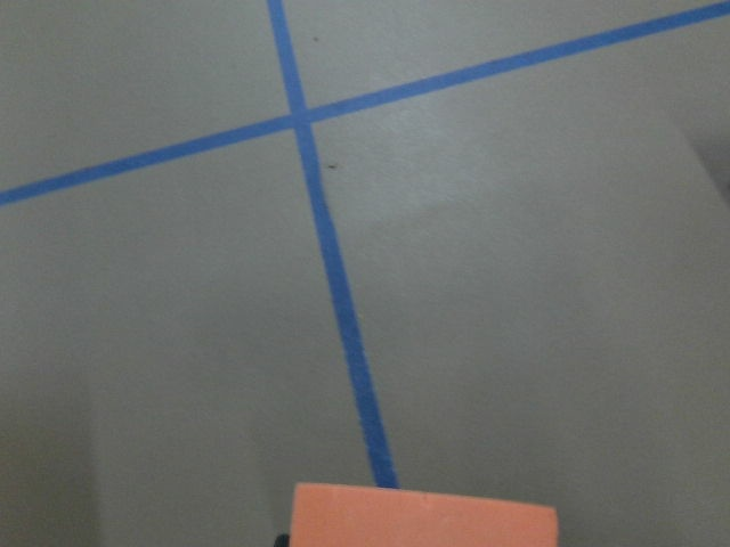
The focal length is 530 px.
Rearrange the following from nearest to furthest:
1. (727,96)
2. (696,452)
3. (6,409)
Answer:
(696,452) → (6,409) → (727,96)

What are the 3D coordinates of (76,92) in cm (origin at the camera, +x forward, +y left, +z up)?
(30.9, 17.0, 10.5)

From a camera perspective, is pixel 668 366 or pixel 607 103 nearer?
pixel 668 366

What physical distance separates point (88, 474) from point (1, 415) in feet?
0.17

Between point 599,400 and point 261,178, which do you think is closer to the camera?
point 599,400

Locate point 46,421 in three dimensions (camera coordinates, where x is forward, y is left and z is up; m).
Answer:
(0.238, 0.145, -0.068)

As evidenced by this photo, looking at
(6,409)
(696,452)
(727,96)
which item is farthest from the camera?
(727,96)

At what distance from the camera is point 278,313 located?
0.25m

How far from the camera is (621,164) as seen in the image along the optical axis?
26.3 cm

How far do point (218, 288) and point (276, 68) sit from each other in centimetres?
13.6

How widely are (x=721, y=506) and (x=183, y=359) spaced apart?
234 millimetres

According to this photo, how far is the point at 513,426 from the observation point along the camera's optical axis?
0.22 m

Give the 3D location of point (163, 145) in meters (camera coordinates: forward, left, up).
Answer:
(0.289, 0.111, 0.070)

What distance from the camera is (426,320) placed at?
24.1 centimetres

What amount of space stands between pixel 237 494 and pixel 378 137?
0.19 metres

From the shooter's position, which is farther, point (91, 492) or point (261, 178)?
point (261, 178)

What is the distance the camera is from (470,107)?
28.3cm

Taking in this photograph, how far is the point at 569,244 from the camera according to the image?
249mm

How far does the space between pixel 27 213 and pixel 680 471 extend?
334 mm

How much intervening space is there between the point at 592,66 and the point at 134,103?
258 millimetres

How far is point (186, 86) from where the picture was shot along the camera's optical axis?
0.998 feet

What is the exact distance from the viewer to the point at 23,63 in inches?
12.64

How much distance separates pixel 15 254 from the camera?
0.27 meters
